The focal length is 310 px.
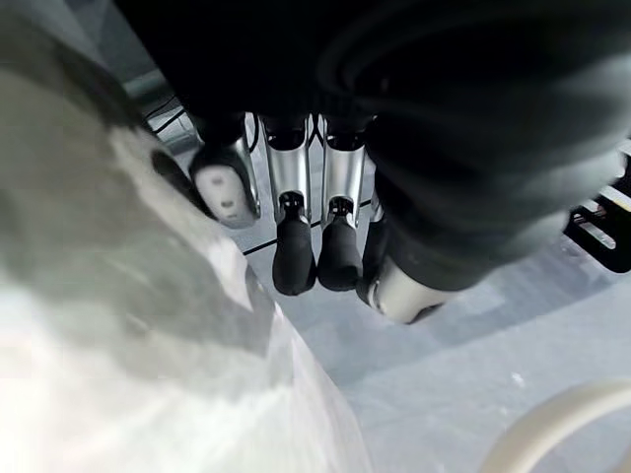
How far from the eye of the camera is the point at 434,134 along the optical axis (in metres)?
0.052

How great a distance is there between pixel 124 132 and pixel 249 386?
0.071 m

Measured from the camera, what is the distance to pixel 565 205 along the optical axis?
56 mm

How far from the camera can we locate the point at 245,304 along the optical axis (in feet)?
0.329

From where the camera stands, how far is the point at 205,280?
8.3cm

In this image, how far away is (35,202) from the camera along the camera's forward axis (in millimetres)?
46

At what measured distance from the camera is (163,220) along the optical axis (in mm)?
73

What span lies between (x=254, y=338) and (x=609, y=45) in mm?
99

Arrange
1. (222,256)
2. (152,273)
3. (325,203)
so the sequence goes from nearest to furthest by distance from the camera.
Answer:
(152,273)
(222,256)
(325,203)

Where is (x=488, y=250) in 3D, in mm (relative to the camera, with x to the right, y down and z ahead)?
(37, -1, 69)

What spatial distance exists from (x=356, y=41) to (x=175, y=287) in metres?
0.060

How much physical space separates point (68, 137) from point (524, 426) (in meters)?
0.261

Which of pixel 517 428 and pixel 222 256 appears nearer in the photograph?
pixel 222 256

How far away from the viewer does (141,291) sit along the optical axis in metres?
0.060

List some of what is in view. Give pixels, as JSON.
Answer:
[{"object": "cream curve", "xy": [552, 433]}]

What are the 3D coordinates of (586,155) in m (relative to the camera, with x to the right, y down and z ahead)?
(0.041, -0.016, 0.048)

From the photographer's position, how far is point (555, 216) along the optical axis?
0.203 ft

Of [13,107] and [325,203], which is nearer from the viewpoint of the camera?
[13,107]
